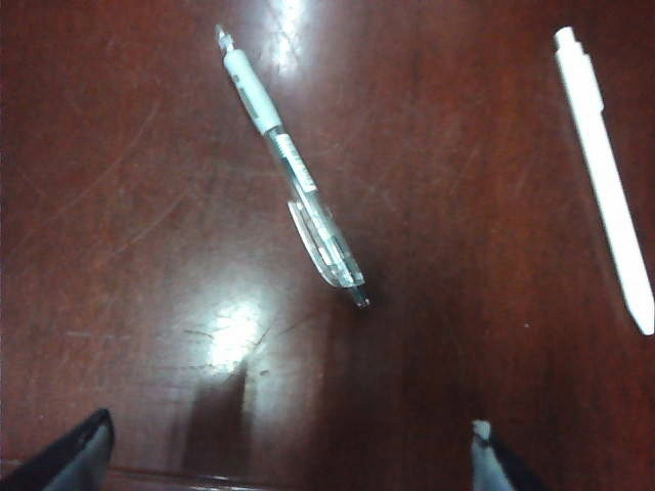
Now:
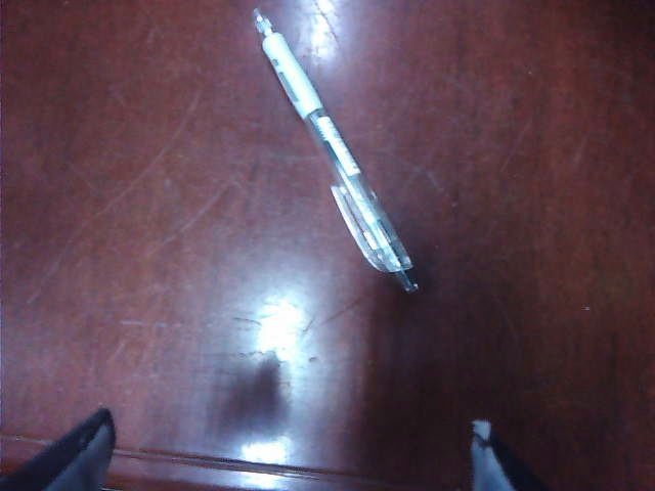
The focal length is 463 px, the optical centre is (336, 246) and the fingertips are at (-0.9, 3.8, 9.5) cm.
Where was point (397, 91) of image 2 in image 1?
[354, 113]
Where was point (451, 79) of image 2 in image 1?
[406, 104]
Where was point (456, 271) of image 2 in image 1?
[406, 287]
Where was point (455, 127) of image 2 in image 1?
[408, 150]
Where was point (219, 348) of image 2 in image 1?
[169, 361]
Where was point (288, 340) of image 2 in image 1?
[240, 353]
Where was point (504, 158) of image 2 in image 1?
[453, 181]
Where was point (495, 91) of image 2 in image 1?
[447, 118]
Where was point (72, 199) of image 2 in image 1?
[19, 206]
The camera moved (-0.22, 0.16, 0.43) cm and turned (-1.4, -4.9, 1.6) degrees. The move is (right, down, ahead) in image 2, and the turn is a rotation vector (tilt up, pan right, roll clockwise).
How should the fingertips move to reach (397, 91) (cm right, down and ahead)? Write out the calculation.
In image 1: (354, 113)
Lens distortion: small
With the camera's turn undone = (354, 113) rotated by (1.4, 4.9, -1.6) degrees = (390, 99)
Disparity in y = 99 - 91 = 8 px, too small to triangulate
Depth by eye ≈ 20.4 cm
Right of the camera = (x - centre x) × depth / focal length = (397 - 336) × 20.4 / 463 = 2.7 cm
Down from the camera = (y - centre y) × depth / focal length = (91 - 246) × 20.4 / 463 = -6.8 cm
From the fingertips = (right, down, depth) - fingertips = (2.7, -6.8, 20.4) - (-0.9, 3.8, 9.5) = (3.6, -10.6, 10.9) cm
Between the fingers? no
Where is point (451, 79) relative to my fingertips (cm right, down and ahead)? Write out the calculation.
In image 1: (406, 104)
Lens distortion: small
With the camera's turn undone = (406, 104) rotated by (1.4, 4.9, -1.6) degrees = (444, 87)
Disparity in y = 87 - 79 = 8 px, too small to triangulate
Depth by eye ≈ 20.4 cm
Right of the camera = (x - centre x) × depth / focal length = (451 - 336) × 20.4 / 463 = 5.1 cm
Down from the camera = (y - centre y) × depth / focal length = (79 - 246) × 20.4 / 463 = -7.4 cm
From the fingertips = (right, down, depth) - fingertips = (5.1, -7.4, 20.4) - (-0.9, 3.8, 9.5) = (6.0, -11.2, 10.9) cm
Between the fingers? no
